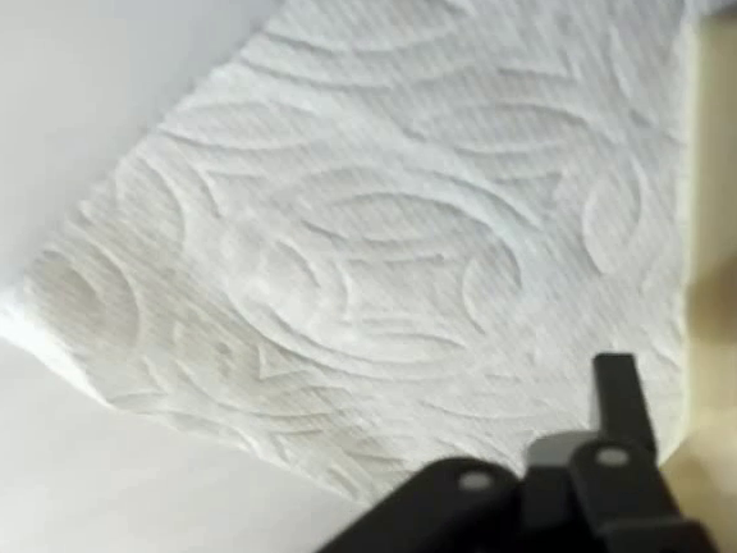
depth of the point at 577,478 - 0.120 metres
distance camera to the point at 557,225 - 0.151 metres
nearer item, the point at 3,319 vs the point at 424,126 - the point at 424,126
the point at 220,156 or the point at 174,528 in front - the point at 220,156
